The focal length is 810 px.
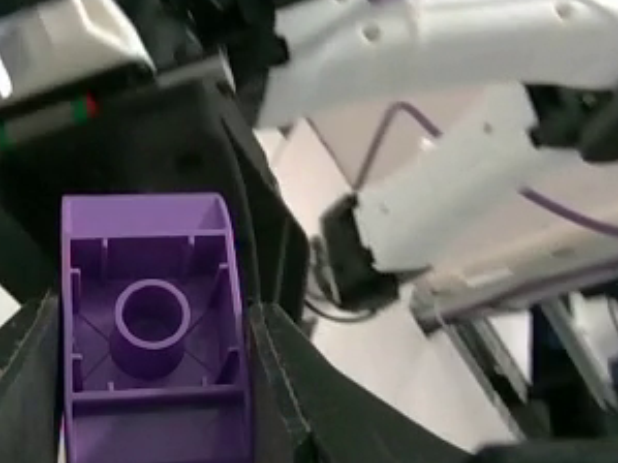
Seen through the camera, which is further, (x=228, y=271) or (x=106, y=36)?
(x=106, y=36)

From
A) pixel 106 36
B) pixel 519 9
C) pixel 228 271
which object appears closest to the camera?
pixel 228 271

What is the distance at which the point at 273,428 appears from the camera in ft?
0.324

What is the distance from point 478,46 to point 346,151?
2.052ft

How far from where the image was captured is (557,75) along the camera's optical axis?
1.262ft

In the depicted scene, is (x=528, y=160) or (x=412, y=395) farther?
(x=412, y=395)

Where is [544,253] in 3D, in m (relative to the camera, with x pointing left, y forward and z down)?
(-0.267, 0.977, 0.024)

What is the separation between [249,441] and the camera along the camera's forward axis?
0.138m

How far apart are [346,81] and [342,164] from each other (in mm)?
639

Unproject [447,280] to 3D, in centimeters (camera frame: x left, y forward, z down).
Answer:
(-16.7, 103.6, 6.0)

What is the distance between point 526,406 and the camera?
1.280 metres

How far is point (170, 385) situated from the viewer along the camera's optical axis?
14.3cm

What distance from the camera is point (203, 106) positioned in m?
0.191

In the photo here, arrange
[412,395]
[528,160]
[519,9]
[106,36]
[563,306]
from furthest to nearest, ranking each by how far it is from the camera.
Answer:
[563,306], [412,395], [528,160], [519,9], [106,36]

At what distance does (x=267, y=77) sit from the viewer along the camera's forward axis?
324 millimetres

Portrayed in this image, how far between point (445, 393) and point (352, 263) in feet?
1.442

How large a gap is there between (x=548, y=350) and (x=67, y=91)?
155.0 centimetres

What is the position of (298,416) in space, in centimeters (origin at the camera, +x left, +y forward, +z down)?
(0.1, 9.1, 2.1)

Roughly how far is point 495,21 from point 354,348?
562mm

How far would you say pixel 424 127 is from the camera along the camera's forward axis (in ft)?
3.091

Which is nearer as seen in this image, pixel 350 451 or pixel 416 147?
pixel 350 451

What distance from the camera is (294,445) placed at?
0.083 m

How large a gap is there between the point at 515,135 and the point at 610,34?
0.133 meters
